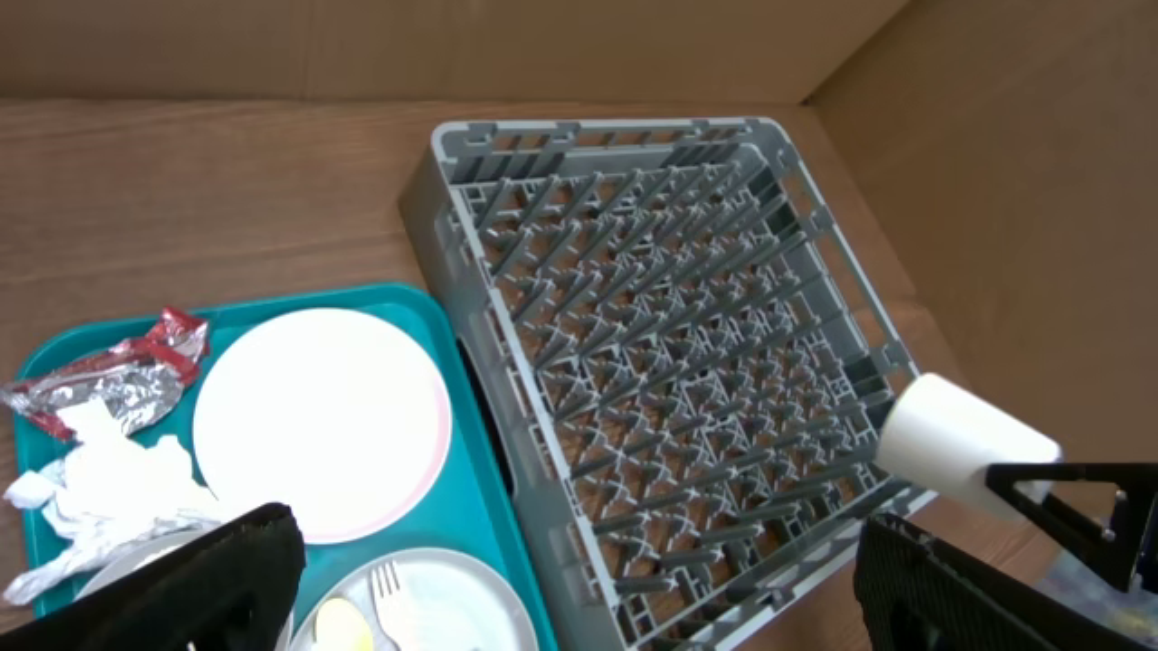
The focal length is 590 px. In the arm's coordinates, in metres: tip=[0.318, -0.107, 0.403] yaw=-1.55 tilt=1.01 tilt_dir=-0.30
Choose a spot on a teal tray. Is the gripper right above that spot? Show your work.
Teal tray: pixel (460, 518)
Going straight down, the gripper lands at: (322, 602)
Error right in the picture ≈ 0.096 m
Error up in the picture ≈ 0.067 m
Picture right, in the arm's axes = (cos(yaw), sin(yaw)) = (cos(-1.55), sin(-1.55)) = (0.021, -1.000)
Picture up, in the arm's axes = (-sin(yaw), cos(yaw)) = (1.000, 0.021)
Move = error right × picture right + error up × picture up = 0.096 × (0.021, -1.000) + 0.067 × (1.000, 0.021) = (0.069, -0.095) m
New position = tip + move = (0.318, -0.107) + (0.069, -0.095) = (0.387, -0.202) m
Length of the move = √(0.069² + (-0.095)²) = 0.117 m
Lined up (within 0.02 m)? 0.117 ≥ 0.02, so no
